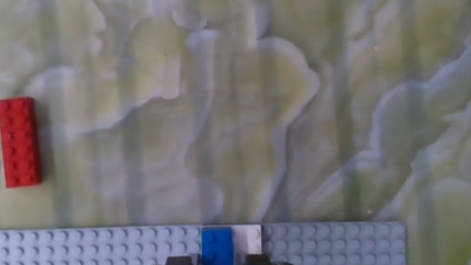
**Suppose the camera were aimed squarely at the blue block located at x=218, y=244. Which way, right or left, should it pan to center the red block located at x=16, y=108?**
Left.

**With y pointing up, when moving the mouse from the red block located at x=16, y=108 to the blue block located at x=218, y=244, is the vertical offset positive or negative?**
Negative.

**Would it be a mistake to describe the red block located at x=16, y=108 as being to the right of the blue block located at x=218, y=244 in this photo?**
Yes.

